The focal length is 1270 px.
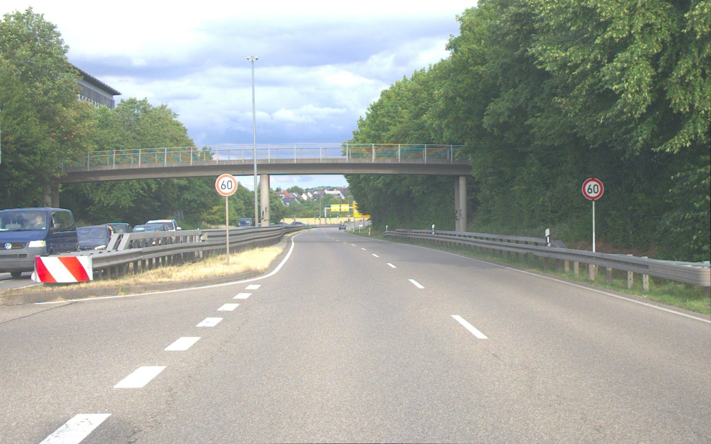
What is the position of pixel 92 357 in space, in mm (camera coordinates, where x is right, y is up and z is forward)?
(-2750, -1466, 13354)

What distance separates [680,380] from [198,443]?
5393 mm

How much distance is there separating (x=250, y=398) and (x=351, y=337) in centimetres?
520

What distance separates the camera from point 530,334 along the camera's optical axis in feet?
53.9

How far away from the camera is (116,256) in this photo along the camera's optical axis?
2767 cm

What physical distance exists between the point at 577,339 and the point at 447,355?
2504 mm

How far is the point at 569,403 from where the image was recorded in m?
10.5

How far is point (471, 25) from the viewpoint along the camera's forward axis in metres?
73.2

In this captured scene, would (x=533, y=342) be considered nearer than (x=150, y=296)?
Yes

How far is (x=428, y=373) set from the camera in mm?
12154

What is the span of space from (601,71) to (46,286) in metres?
12.9

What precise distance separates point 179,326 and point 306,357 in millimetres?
4089

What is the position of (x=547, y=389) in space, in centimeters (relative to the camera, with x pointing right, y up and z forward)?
(172, -151, 1122)

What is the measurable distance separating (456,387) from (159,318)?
794cm

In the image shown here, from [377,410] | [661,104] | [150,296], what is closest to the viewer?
[377,410]

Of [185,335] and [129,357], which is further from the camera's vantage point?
[185,335]

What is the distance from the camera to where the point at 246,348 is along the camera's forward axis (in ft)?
47.5

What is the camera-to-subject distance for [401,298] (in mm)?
23375

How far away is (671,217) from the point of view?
38.1 meters

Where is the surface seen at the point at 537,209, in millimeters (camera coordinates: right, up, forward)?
(9613, 384, 65981)

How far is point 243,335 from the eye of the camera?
1601 centimetres

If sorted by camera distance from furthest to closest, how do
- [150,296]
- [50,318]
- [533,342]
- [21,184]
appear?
[21,184], [150,296], [50,318], [533,342]

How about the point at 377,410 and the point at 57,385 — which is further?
the point at 57,385
